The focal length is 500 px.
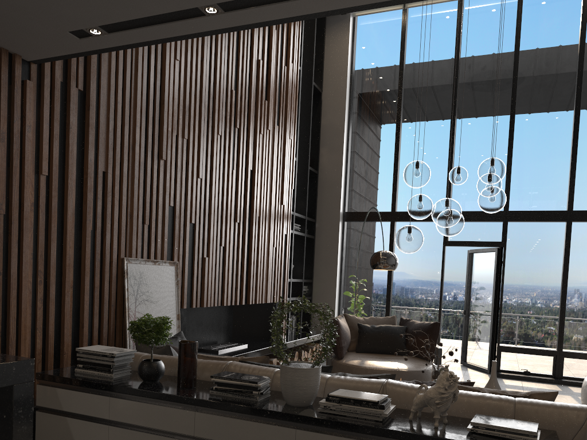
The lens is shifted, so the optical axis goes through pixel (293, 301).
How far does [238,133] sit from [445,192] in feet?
12.6

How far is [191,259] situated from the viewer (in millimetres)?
4974

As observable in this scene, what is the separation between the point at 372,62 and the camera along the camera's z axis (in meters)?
8.42

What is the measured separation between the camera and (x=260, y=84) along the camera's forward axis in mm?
6008

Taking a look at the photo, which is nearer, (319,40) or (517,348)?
(517,348)

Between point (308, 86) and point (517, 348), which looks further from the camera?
point (308, 86)

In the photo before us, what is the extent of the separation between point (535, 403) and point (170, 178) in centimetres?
353

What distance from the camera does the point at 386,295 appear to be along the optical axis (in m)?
8.33

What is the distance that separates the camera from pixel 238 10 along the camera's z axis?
2.46m

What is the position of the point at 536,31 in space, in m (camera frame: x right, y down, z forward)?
(3.62, -4.02, 7.46)

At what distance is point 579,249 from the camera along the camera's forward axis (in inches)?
288

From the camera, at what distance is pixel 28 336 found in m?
3.30

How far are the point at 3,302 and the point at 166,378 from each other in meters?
1.13

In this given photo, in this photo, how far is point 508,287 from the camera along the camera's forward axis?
7.70m

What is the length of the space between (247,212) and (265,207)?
0.51 metres

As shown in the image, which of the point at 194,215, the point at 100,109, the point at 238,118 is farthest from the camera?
the point at 238,118

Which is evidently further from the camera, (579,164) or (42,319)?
(579,164)

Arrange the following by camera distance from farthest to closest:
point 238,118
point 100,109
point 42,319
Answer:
point 238,118 > point 100,109 > point 42,319

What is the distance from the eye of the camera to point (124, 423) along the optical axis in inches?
111

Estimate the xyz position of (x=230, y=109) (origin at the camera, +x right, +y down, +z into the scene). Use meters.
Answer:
(-0.68, -2.10, 5.47)

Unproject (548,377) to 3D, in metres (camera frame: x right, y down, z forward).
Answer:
(3.75, 1.12, 7.39)

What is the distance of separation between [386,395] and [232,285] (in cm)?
352

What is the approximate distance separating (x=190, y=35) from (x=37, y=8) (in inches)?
29.8
